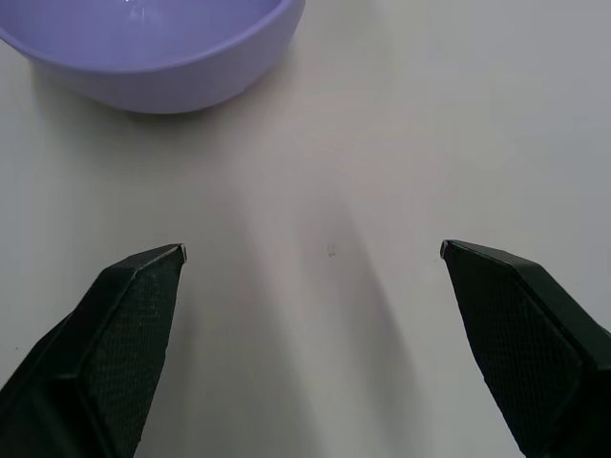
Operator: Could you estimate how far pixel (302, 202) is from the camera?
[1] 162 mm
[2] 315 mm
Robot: [1]
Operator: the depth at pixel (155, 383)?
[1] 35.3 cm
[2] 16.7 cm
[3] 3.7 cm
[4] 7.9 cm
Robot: [4]
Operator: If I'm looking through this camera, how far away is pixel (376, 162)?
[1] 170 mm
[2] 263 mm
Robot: [1]
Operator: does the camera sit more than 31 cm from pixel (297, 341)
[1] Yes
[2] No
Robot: [2]
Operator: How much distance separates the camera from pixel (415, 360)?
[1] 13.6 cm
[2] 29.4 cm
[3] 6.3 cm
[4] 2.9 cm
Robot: [1]
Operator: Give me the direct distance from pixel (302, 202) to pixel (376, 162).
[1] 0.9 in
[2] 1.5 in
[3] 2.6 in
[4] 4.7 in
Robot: [2]
